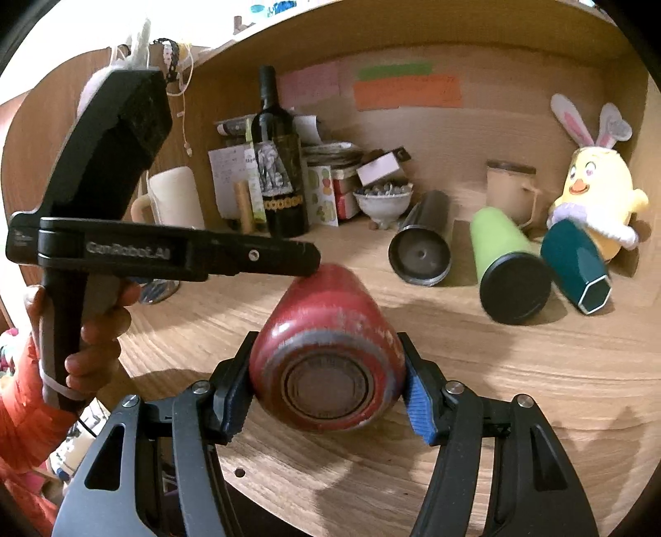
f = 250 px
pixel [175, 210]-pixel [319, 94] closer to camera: Pixel [175, 210].
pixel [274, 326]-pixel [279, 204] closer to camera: Pixel [274, 326].
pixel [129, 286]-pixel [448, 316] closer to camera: Pixel [129, 286].
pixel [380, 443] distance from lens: 11.2 centimetres.
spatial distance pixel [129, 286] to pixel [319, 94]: 52.5 centimetres.
